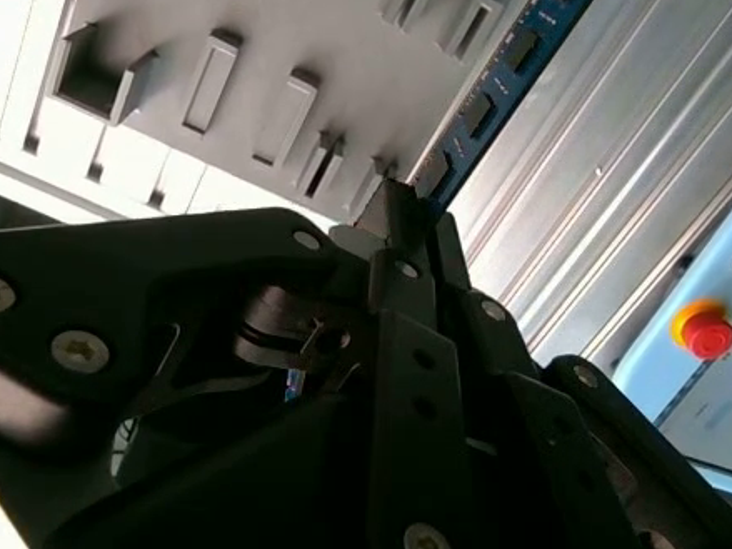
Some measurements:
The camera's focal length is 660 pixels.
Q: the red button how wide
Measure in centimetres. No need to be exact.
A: 3 centimetres
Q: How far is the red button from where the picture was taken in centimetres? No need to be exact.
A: 40 centimetres
